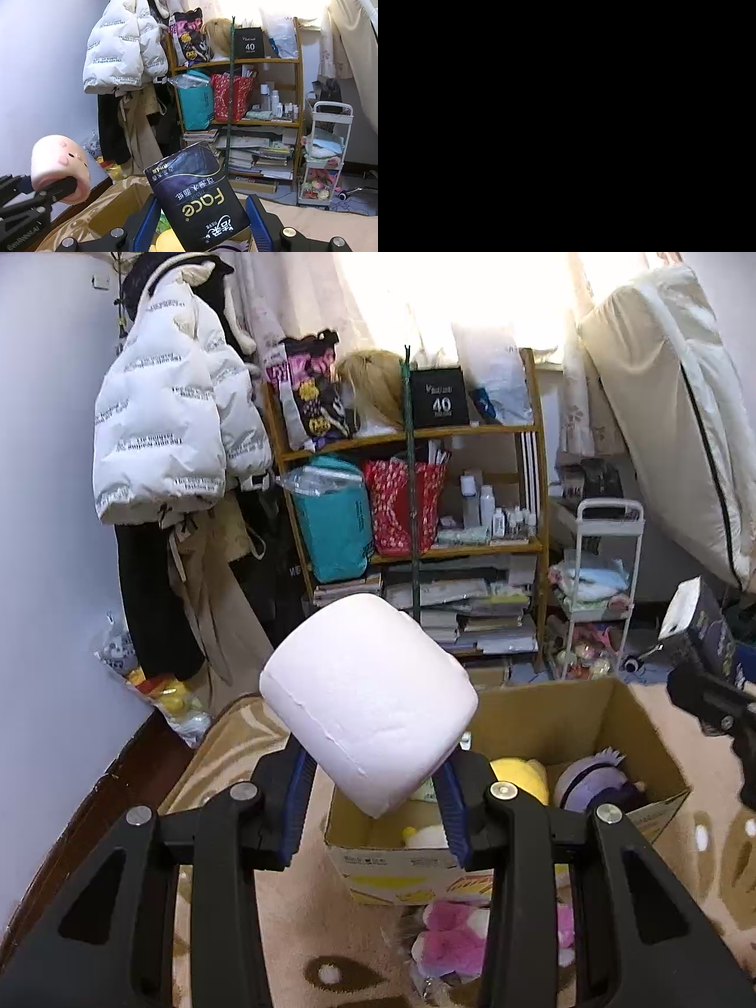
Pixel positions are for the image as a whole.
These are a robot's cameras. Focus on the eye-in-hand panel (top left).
**Question:** Judging by the image, how wide do you think the black tissue pack near (198,202) is (centimeters)?
**Answer:** 4.4

**Question:** Calculate the distance from the yellow plush near (173,246) to the black tissue pack near (198,202). Give it in centimeters.
**Answer:** 20.7

**Question:** Along the viewing direction, how far away is the box near (118,208) (centimeters)?
**Answer:** 29.1

**Question:** How far from the camera would you say the black tissue pack near (198,202) is (centimeters)?
**Answer:** 10.3

